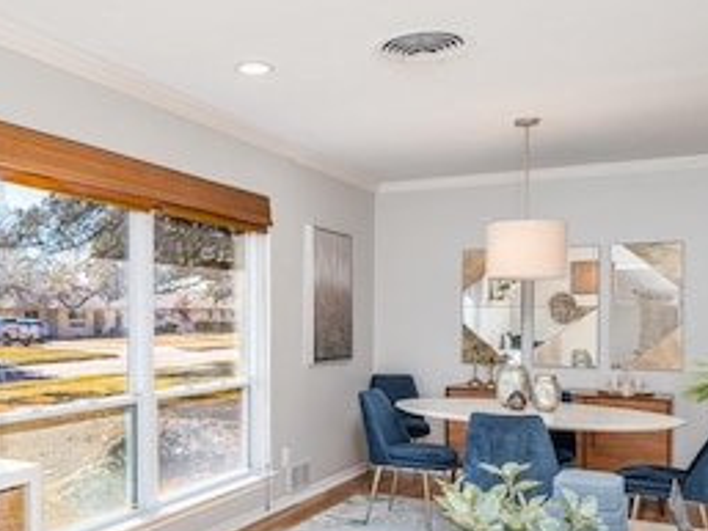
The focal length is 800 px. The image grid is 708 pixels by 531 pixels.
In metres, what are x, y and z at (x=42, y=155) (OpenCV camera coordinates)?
(-1.27, -0.45, 3.13)

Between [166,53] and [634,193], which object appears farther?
[634,193]

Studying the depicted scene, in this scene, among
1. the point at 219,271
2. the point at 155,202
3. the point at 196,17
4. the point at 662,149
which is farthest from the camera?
the point at 662,149

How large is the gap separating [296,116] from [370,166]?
1.58m

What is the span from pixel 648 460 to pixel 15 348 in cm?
416

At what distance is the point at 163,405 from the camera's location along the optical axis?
165 inches

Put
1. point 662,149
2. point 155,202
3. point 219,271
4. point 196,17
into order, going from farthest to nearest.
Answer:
point 662,149 > point 219,271 > point 155,202 > point 196,17

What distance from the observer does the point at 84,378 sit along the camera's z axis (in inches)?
143

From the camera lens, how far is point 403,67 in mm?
3724

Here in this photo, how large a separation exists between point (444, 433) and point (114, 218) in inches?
131

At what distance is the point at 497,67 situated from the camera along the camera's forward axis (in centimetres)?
378

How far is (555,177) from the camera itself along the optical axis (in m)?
6.40

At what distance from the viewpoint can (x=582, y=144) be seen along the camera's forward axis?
5506 mm

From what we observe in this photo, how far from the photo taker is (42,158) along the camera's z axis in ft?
10.3

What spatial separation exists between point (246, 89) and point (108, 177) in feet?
2.80

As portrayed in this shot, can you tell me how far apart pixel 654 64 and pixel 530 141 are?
4.98ft

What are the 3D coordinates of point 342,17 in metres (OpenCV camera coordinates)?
(-0.07, -0.91, 3.09)

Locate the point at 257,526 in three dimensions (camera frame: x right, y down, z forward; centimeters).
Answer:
(-59, 157, 470)

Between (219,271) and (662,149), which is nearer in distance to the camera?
(219,271)

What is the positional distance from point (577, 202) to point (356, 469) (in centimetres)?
260

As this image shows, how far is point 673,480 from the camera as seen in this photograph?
15.4 ft

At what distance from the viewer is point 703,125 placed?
5.08 m

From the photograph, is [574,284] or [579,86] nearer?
[579,86]
